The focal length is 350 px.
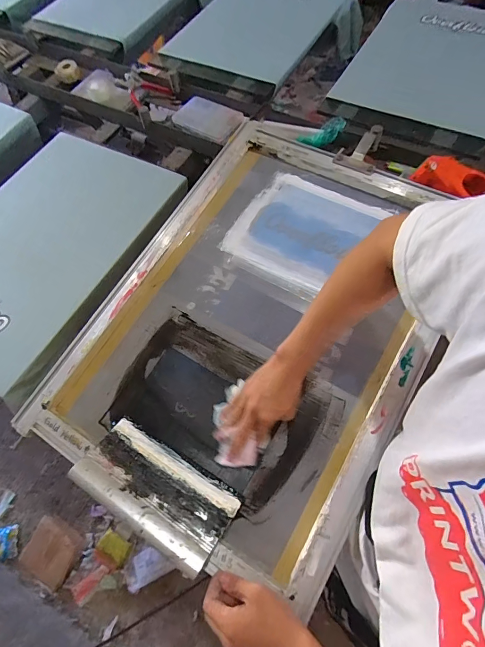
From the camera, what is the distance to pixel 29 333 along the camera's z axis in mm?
706

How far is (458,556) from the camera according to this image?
0.30m

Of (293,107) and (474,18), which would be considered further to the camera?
(293,107)

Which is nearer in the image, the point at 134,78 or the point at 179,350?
the point at 179,350

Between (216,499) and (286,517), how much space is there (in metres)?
0.11

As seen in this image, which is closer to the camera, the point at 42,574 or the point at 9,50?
the point at 9,50

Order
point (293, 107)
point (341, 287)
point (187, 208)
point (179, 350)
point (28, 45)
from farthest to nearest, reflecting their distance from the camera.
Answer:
point (293, 107) > point (28, 45) > point (187, 208) > point (179, 350) > point (341, 287)

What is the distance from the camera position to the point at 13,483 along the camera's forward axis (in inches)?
55.87

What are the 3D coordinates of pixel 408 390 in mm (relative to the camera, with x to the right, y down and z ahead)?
(251, 102, 532)

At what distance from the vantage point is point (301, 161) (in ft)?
2.35

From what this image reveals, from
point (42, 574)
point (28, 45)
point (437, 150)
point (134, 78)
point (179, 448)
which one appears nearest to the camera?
point (179, 448)

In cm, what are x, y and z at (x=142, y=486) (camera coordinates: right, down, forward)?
(-14.5, 23.6, 50.8)

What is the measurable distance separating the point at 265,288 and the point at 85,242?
17.57 inches

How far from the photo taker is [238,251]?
26.62 inches

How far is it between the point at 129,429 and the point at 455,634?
1.510ft

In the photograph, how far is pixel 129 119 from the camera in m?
0.91

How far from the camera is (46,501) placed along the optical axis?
1411mm

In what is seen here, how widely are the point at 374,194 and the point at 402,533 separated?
57.1 cm

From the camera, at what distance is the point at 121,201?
82.7 centimetres

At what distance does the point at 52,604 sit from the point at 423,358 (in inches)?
58.38

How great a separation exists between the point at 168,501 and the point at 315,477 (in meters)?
0.22

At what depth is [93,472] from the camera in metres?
0.51

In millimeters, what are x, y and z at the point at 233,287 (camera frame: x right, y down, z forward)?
(-16, -66, 646)
